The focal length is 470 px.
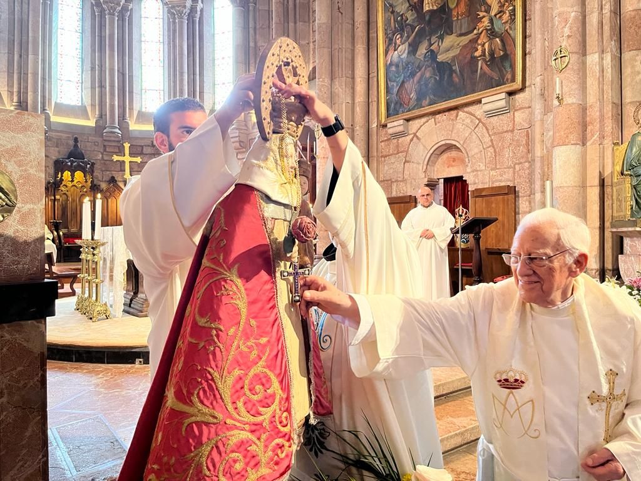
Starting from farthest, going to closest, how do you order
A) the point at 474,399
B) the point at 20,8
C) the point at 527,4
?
the point at 20,8 > the point at 527,4 > the point at 474,399

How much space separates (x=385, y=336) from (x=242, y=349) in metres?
0.53

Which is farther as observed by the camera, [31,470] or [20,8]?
[20,8]

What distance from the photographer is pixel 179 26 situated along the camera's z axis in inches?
635

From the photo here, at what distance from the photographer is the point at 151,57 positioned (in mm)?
16562

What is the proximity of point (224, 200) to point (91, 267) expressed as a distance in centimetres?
572

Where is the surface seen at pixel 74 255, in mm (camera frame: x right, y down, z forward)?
(-7624, 456, 14438)

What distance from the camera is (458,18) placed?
9.28 metres

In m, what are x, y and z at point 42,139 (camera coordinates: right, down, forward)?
(-1.24, -0.45, 2.07)

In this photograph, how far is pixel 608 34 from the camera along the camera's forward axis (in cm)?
651

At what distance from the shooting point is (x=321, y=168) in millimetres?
9109

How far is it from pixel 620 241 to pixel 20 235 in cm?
717

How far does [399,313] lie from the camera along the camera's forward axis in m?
1.61

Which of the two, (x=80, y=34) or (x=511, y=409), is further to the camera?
(x=80, y=34)

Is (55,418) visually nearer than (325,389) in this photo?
No

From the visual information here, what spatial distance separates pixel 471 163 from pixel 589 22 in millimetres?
3149

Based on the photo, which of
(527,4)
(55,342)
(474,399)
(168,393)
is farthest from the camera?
(527,4)

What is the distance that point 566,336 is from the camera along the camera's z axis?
1.63 metres

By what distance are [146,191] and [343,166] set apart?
66cm

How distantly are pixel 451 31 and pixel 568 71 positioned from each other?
3347 millimetres

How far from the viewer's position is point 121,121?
52.4ft

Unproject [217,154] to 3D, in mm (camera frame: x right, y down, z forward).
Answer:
(-322, -270, 1457)

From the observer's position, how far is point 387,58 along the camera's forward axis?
10.3 m
